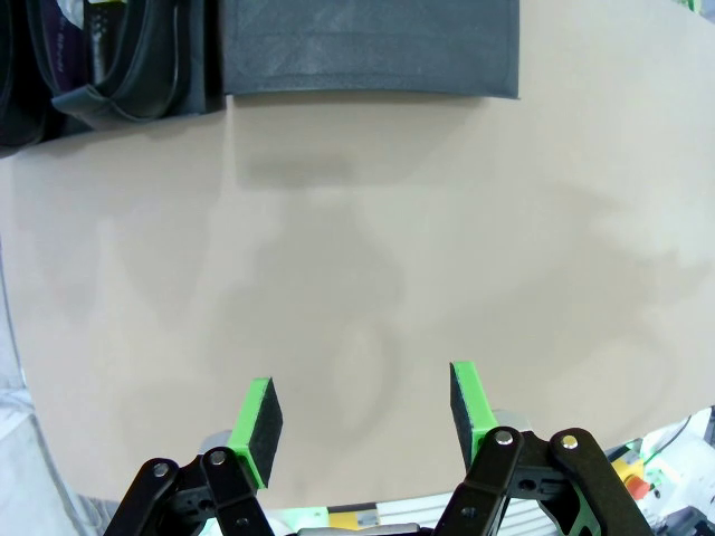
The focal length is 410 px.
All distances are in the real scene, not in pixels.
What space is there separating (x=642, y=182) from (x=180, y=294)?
48.2 centimetres

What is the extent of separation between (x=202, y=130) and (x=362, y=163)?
0.448ft

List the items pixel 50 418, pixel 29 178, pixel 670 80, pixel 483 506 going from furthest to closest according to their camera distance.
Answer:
pixel 670 80 → pixel 50 418 → pixel 29 178 → pixel 483 506

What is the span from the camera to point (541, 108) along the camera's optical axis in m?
0.34

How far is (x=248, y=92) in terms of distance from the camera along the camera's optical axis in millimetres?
248

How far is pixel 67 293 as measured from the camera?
308mm

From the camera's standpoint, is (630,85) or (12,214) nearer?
(12,214)

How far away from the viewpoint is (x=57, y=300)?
0.31 m

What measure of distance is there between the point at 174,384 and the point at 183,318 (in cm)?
6.5

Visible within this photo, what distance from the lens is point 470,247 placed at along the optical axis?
0.35 metres

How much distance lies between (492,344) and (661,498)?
0.64 metres

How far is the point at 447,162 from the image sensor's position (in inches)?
13.15

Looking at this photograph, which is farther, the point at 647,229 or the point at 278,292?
the point at 647,229

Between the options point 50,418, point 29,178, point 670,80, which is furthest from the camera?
point 670,80

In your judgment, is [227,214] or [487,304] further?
[487,304]

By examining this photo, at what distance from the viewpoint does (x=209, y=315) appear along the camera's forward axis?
1.082ft

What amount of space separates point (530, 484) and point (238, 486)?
0.07 metres

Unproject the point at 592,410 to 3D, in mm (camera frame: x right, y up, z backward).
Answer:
(274, -160, -403)

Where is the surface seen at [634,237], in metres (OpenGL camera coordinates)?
(0.301, 0.040, -0.372)

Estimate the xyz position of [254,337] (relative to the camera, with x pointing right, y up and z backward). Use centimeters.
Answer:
(-9.0, -5.5, -33.8)

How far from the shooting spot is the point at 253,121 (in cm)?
30.8

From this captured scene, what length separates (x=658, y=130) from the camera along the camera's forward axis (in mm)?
356

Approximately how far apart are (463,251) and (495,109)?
0.437 ft
